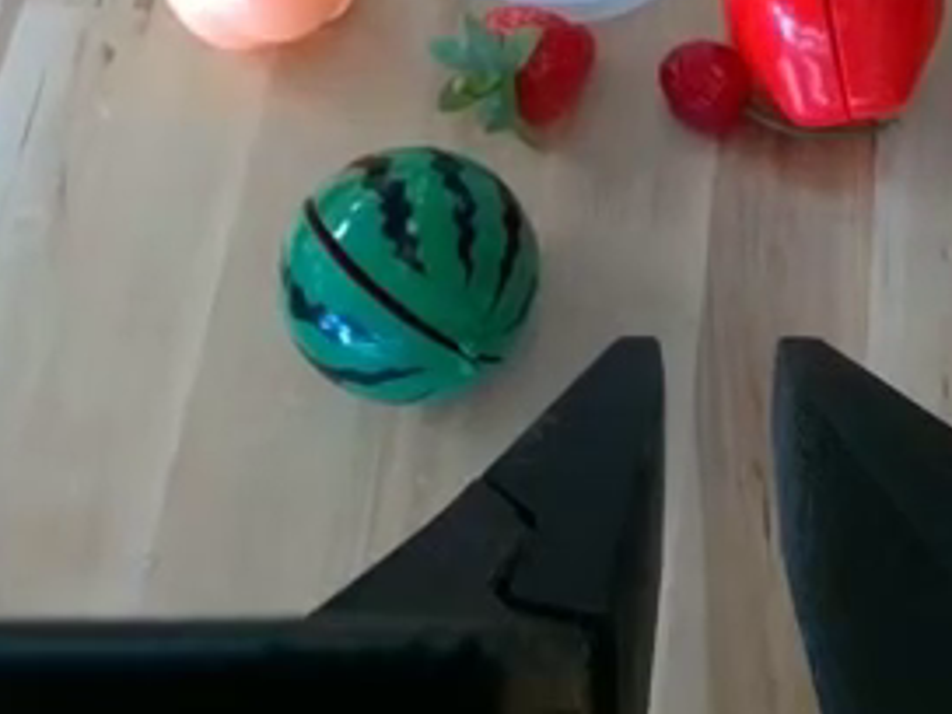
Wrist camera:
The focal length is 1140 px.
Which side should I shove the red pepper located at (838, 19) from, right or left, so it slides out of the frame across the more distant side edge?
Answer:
Right
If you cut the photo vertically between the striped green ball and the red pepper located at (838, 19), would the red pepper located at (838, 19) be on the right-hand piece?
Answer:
Yes
